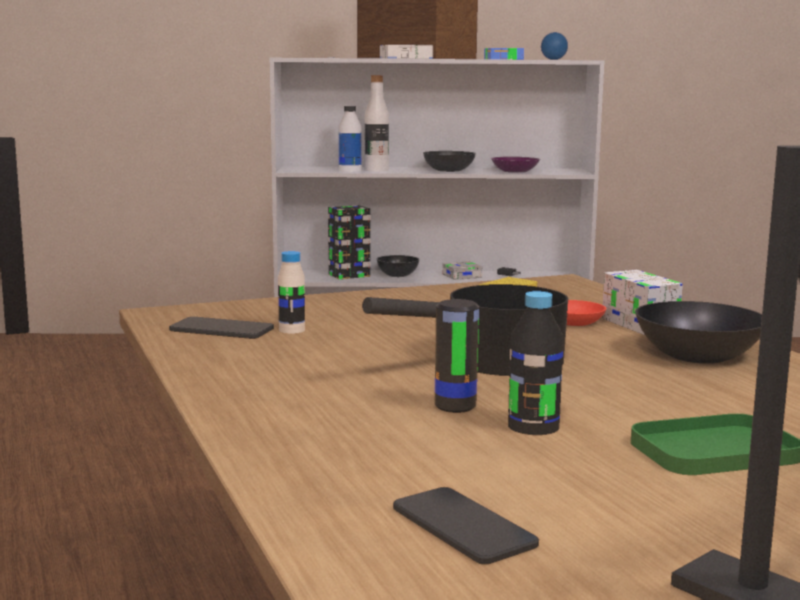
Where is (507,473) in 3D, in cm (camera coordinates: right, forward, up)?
(11.3, 107.7, -18.3)

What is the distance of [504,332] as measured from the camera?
55.14 inches

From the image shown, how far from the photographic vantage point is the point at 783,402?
0.78 m

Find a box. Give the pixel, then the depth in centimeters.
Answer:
[634, 295], 165.3 centimeters

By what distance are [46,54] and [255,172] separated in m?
0.91

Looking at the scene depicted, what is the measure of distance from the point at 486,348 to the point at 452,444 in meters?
0.28

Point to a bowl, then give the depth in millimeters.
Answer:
[699,319], 1594 millimeters

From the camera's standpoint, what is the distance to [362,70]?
257.3cm

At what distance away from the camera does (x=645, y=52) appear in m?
3.94

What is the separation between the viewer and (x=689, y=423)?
1.20 m

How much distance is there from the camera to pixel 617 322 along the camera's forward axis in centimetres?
170.2

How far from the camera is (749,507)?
80.2 cm

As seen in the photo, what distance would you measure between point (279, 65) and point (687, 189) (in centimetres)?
210.5

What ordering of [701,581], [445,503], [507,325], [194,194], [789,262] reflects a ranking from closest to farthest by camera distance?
[789,262] < [701,581] < [445,503] < [507,325] < [194,194]

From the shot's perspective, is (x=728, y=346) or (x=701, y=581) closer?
(x=701, y=581)

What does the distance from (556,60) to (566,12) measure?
1.61m

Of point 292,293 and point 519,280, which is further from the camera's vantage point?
point 519,280

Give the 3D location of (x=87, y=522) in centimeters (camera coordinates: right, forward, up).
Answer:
(-74.9, 245.3, -53.4)

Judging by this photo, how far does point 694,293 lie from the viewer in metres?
4.16
